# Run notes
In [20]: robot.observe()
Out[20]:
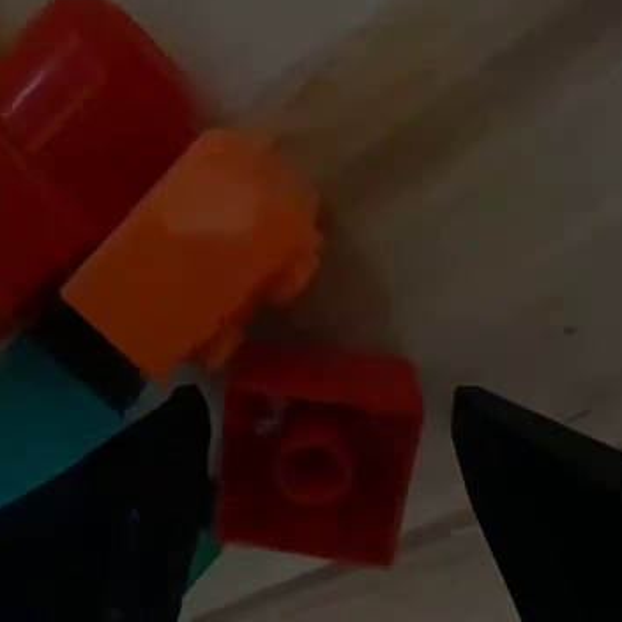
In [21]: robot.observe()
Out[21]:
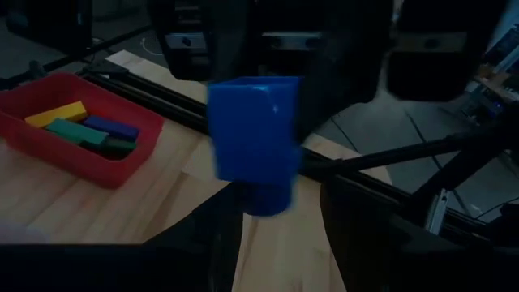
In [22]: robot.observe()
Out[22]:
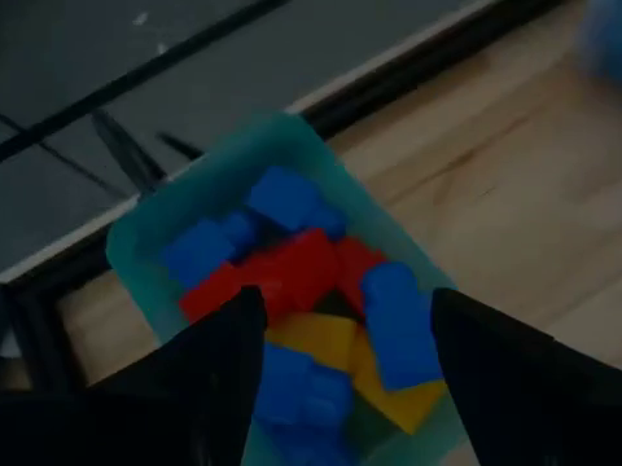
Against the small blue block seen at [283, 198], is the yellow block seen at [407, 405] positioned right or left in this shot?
right
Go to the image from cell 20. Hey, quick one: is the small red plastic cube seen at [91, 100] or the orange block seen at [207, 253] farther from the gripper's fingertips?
the small red plastic cube
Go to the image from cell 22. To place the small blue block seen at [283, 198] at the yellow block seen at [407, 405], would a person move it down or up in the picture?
down
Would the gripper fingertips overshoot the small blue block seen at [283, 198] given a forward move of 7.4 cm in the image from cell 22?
no
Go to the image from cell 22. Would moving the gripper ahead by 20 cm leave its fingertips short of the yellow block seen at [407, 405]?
no
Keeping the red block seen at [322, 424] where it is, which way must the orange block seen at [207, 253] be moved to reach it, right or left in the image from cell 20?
right
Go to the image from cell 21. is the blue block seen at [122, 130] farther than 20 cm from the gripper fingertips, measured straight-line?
yes
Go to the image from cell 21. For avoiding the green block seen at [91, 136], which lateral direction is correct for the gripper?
right
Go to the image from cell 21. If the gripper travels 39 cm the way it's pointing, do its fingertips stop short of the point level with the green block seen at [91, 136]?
no
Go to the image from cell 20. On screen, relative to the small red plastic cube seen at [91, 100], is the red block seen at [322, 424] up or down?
down
